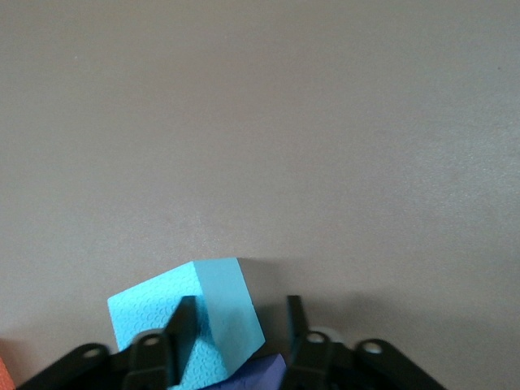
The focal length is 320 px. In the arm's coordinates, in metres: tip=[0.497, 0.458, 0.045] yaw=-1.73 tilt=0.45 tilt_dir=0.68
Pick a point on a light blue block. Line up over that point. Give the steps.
Light blue block: at (231, 335)
Going straight down, the gripper lands at: (269, 298)
Gap right in the image ~ -0.005 m
Gap up in the image ~ -0.012 m
Image right, in the arm's axes = (cos(yaw), sin(yaw)) = (cos(-1.73), sin(-1.73)) = (-0.159, -0.987)
Image up, in the arm's axes = (-sin(yaw), cos(yaw)) = (0.987, -0.159)
Move = gap right * image right + gap up * image up = -0.005 * (-0.159, -0.987) + (-0.012) * (0.987, -0.159) = (-0.011, 0.007) m
New position = tip + move = (0.497, 0.458) + (-0.011, 0.007) = (0.486, 0.465) m
Length of the move = sqrt((-0.011)**2 + 0.007**2) = 0.013 m
Lined up to begin with (within 0.02 m)? 0.013 < 0.02, so yes
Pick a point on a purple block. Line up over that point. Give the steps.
Purple block: at (261, 374)
Going straight down, the gripper lands at: (269, 298)
Gap right in the image ~ 0.006 m, ignoring height (the point only appears left of the landing spot because of the viewpoint)
Gap up in the image ~ -0.036 m
Image right, in the arm's axes = (cos(yaw), sin(yaw)) = (cos(-1.73), sin(-1.73)) = (-0.159, -0.987)
Image up, in the arm's axes = (-sin(yaw), cos(yaw)) = (0.987, -0.159)
Move = gap right * image right + gap up * image up = 0.006 * (-0.159, -0.987) + (-0.036) * (0.987, -0.159) = (-0.036, 0.000) m
New position = tip + move = (0.497, 0.458) + (-0.036, 0.000) = (0.461, 0.458) m
Length of the move = sqrt((-0.036)**2 + 0.000**2) = 0.036 m
Lined up to begin with (within 0.02 m)? 0.036 >= 0.02, so no
